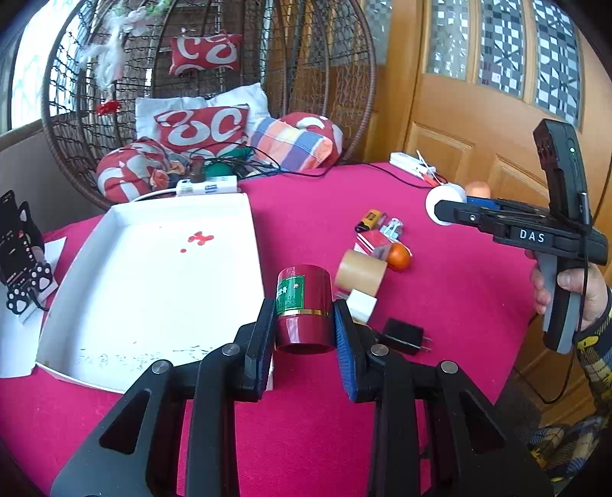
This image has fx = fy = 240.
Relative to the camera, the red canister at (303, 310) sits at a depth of 10.2 cm.
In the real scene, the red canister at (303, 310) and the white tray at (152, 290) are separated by 22.9 cm, point to point.
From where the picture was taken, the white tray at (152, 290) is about 24.0 cm away.
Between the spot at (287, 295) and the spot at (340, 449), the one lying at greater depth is the spot at (340, 449).
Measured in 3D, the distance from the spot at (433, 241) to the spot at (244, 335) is 39.7 cm.
